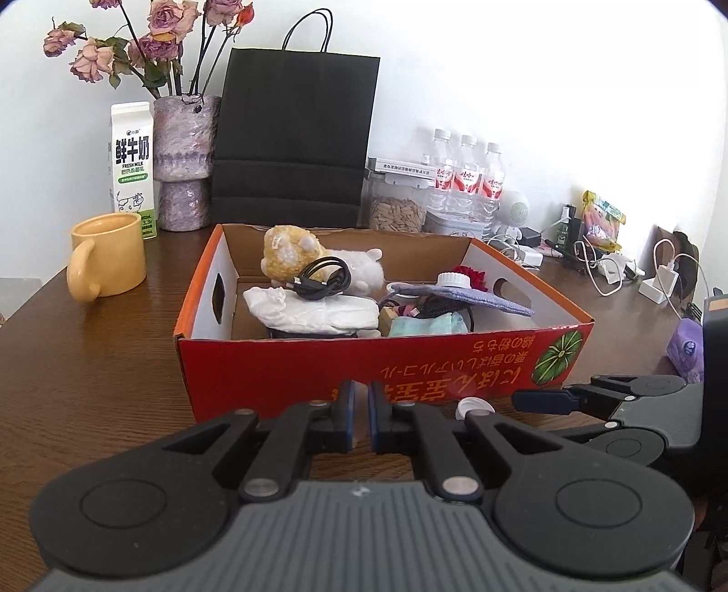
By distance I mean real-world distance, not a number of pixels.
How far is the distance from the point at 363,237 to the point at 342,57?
323mm

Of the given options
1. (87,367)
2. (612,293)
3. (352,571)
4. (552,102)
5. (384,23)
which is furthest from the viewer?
(552,102)

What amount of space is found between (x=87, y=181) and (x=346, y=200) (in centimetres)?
57.5

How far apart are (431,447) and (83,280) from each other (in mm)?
348

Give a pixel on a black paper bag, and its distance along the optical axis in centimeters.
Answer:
[296,136], 49.4 centimeters

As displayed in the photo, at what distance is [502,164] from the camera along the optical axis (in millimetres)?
642

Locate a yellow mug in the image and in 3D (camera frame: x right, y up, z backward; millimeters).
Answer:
[106, 257], at (-275, 51, -288)

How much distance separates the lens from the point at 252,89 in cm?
44.7

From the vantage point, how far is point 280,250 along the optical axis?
292 mm

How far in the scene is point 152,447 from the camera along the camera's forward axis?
6.4cm

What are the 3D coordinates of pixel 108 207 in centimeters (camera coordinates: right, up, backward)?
(-54.4, 20.7, -55.7)

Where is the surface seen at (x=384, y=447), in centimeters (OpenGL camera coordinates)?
(0.7, -4.2, -9.3)

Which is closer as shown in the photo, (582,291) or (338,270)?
(338,270)

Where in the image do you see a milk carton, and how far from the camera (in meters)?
(132, 168), 0.410 meters

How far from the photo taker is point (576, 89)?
602 mm

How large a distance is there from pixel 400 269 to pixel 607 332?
32.5 centimetres

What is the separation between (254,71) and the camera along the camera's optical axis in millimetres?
434

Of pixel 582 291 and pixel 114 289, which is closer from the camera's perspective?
pixel 114 289

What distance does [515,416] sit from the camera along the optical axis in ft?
0.790

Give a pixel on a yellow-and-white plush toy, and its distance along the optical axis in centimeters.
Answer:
[291,253], 29.1 centimeters

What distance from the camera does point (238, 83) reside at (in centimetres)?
43.5

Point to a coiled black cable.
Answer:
[321,278]
